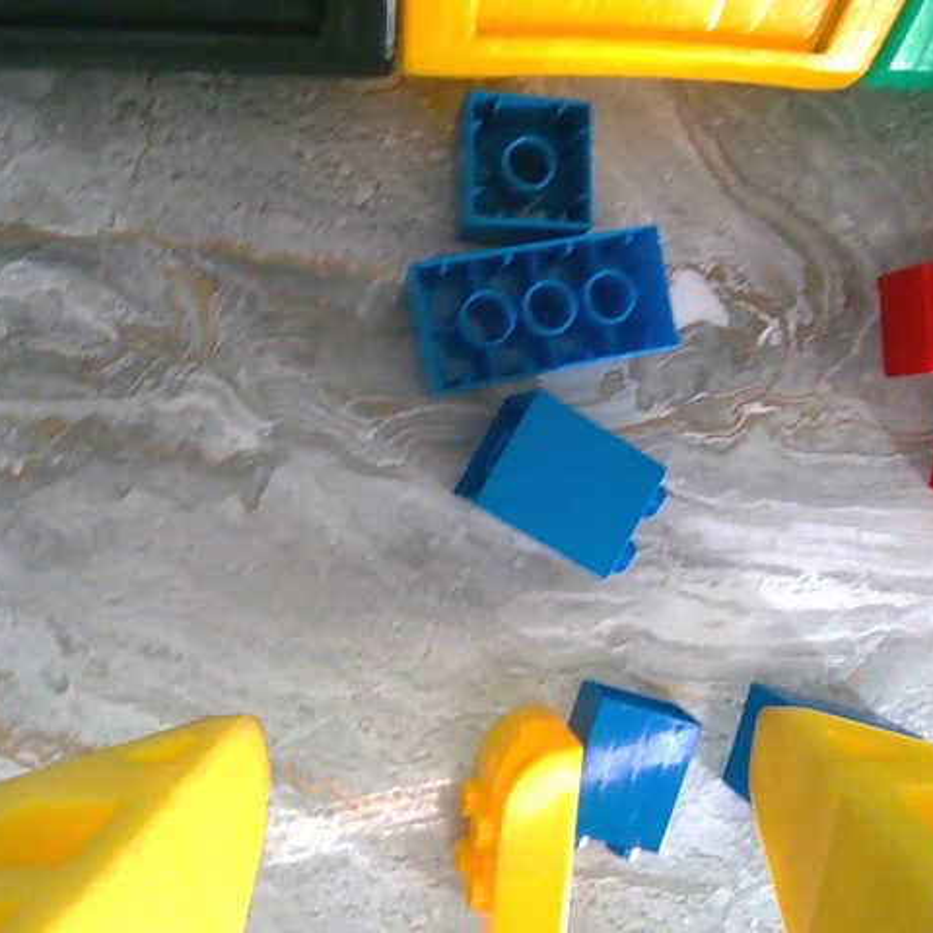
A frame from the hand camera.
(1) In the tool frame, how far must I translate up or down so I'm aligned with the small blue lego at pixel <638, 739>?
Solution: down: 3.3 inches
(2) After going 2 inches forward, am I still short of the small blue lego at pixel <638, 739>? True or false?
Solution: true
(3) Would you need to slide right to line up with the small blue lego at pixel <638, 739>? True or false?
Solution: true
